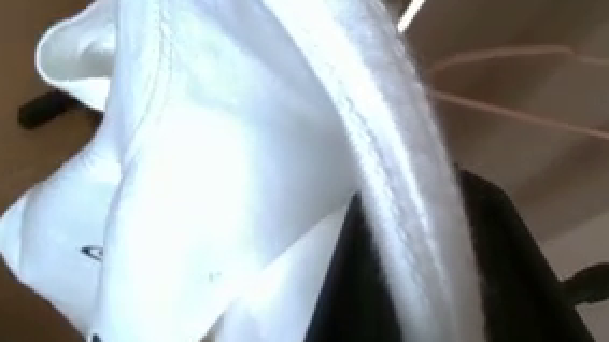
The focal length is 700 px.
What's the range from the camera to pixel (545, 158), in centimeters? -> 103.1cm
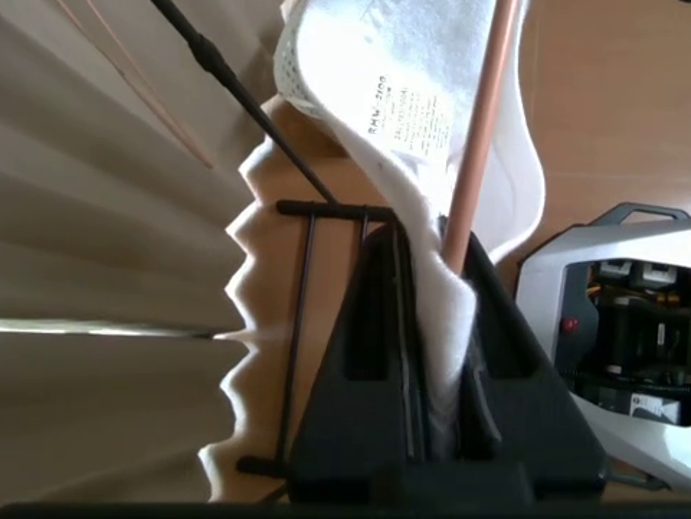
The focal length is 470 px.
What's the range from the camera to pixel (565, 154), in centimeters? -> 131.6cm
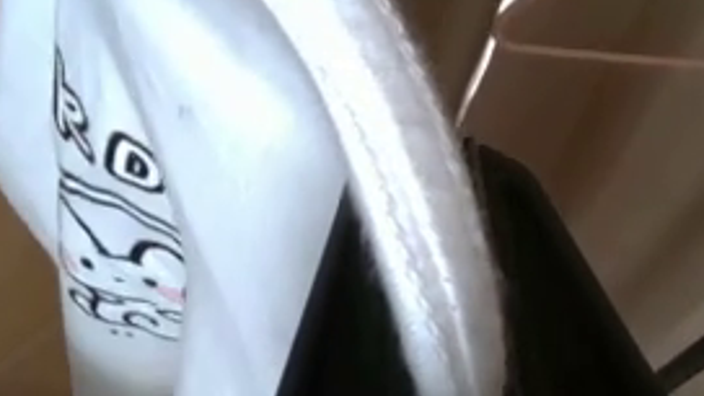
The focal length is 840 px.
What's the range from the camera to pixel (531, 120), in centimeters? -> 113.4cm
